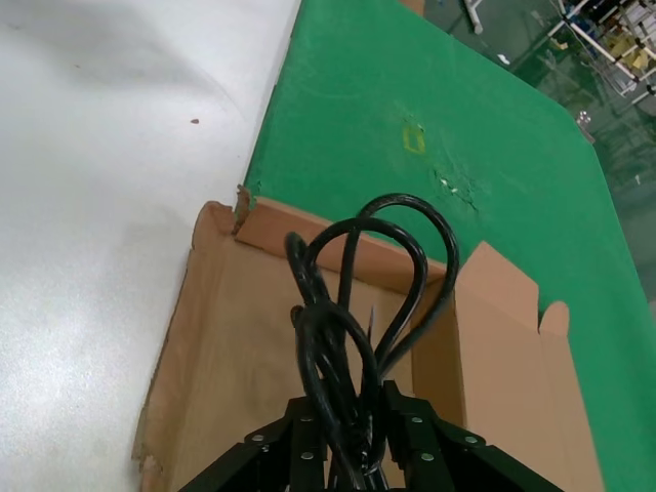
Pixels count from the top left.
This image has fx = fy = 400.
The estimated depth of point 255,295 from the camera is 30.0 cm.
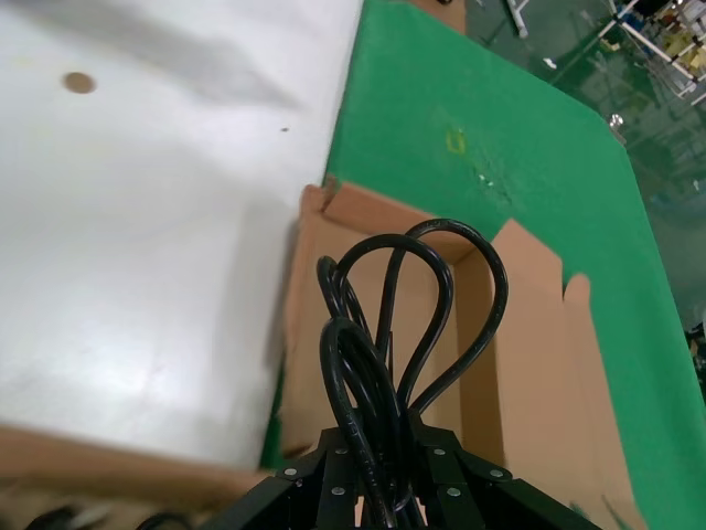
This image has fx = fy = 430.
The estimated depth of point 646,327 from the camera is 62.4 cm.
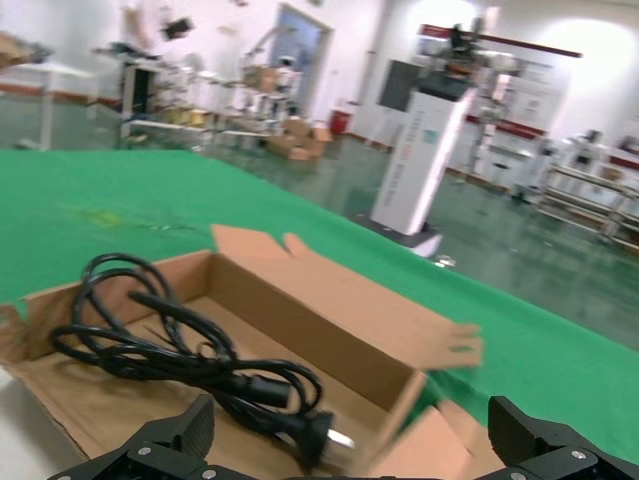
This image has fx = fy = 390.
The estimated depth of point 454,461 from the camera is 28.9 cm.
